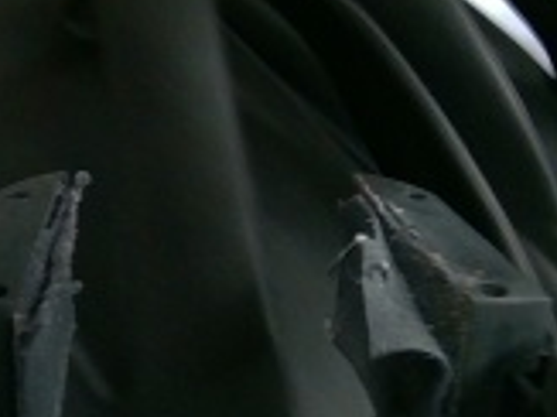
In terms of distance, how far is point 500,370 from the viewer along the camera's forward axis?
8.1cm

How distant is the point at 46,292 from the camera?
0.252 ft

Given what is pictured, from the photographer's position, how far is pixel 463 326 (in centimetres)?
7.9

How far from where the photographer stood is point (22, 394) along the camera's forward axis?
7.0 cm

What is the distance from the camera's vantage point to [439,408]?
0.270ft

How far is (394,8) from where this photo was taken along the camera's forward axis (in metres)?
0.226

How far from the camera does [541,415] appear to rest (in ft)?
0.253

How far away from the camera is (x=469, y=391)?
81 millimetres

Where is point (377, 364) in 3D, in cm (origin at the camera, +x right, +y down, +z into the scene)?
(1.0, 1.7, 8.4)

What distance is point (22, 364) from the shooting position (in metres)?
0.069
